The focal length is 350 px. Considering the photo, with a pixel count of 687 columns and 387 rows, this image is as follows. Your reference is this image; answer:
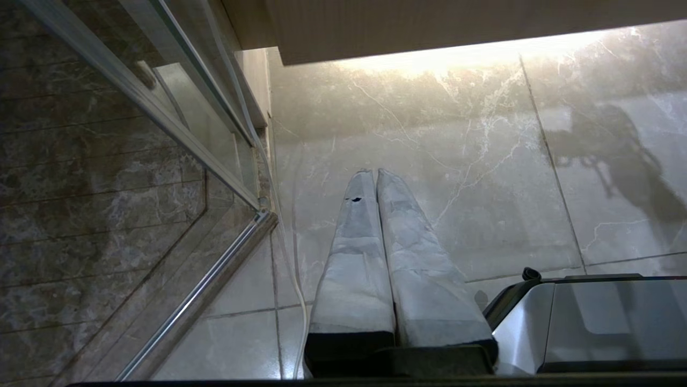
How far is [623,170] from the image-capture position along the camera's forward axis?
696 mm

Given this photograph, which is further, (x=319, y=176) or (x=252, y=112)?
(x=319, y=176)

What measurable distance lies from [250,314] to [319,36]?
0.482 metres

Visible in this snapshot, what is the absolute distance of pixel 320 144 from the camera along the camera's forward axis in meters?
0.728

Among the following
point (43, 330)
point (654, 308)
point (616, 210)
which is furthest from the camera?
point (616, 210)

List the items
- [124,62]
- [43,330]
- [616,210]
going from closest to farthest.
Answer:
[124,62] < [43,330] < [616,210]

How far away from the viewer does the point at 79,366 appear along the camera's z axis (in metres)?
0.586

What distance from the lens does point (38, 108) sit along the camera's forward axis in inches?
28.29

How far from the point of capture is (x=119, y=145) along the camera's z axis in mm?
695

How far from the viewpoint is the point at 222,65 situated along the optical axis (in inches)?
19.45

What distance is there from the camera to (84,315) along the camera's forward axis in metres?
0.606

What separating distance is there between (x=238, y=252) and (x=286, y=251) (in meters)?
0.091

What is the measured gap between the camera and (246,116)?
0.617 m

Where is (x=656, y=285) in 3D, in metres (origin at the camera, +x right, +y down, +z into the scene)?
(0.347, 0.090, 0.374)

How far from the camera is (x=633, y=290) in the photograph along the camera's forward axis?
0.403 m

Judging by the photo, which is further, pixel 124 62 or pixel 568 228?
pixel 568 228

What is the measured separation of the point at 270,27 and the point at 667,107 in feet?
2.743

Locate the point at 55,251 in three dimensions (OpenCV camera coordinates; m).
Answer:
(-0.517, 0.090, 0.636)

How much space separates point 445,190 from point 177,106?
1.685ft

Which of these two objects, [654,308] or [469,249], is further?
[469,249]

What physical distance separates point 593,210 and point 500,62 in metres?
0.371

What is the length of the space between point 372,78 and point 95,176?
0.597 metres

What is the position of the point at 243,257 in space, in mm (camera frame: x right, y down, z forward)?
(-176, 101, 639)
